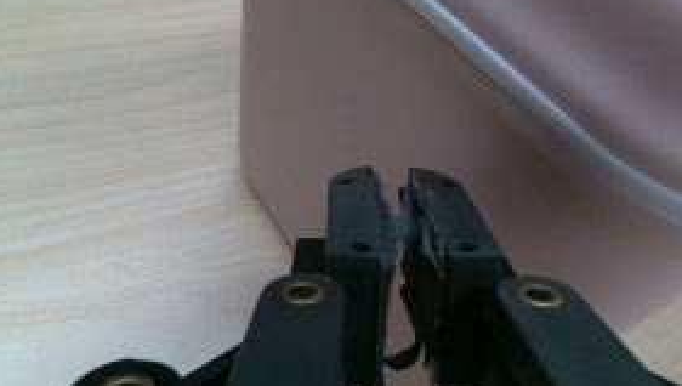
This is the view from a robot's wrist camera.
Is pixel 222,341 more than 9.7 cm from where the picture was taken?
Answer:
Yep.
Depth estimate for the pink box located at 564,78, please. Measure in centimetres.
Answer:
~7.4 cm.
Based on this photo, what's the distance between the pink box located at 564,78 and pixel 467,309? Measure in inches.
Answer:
~1.4 in.
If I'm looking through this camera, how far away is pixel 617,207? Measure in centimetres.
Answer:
~7.6 cm.
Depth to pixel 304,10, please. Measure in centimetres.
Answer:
~12.9 cm.
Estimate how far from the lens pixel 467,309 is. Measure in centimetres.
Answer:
~7.7 cm.
